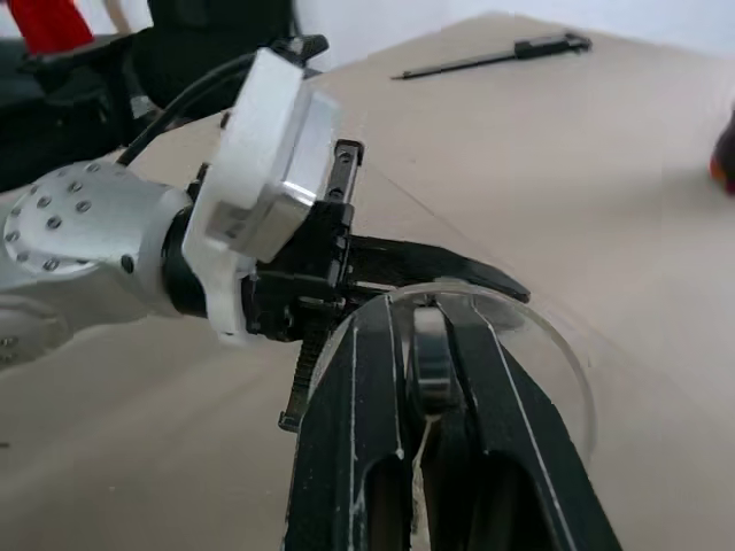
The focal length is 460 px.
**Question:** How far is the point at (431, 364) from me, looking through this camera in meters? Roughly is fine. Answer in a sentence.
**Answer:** The camera is 0.07 meters from the point at (431, 364).

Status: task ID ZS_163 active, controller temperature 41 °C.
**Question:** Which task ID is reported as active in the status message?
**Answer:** ZS_163

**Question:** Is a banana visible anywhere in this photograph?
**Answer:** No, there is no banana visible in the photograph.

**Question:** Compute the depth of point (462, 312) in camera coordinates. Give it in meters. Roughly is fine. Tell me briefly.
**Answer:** Depth: 0.08 meters.

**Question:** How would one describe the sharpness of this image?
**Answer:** Soft and somewhat blurry

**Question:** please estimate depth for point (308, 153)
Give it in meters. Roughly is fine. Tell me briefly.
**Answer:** Maybe 0.13 meters.

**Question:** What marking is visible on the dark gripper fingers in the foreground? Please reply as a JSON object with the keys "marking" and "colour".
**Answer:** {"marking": "thin lines along the edges", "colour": "white"}

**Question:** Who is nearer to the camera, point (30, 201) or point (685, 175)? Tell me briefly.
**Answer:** Going with point (30, 201).

